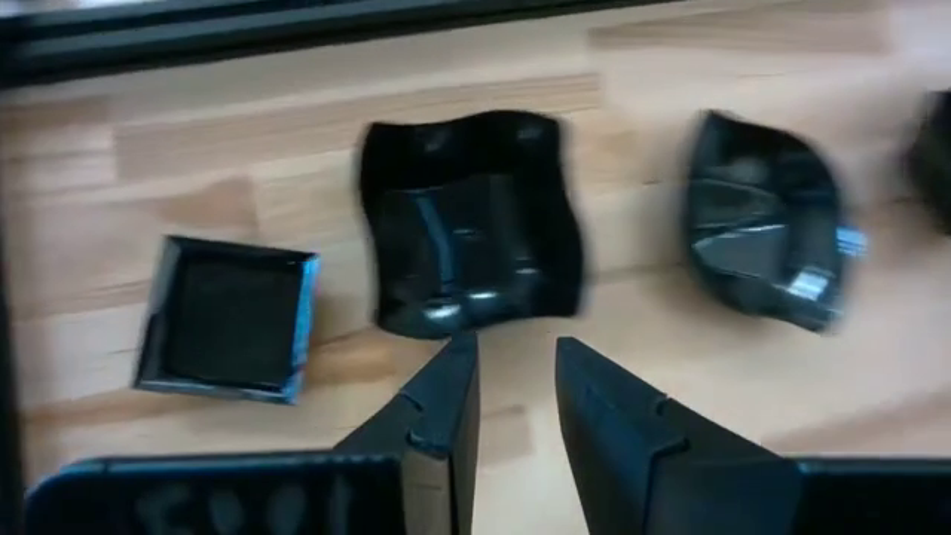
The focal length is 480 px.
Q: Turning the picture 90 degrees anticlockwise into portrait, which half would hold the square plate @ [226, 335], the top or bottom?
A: bottom
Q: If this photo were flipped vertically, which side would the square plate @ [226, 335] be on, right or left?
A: left
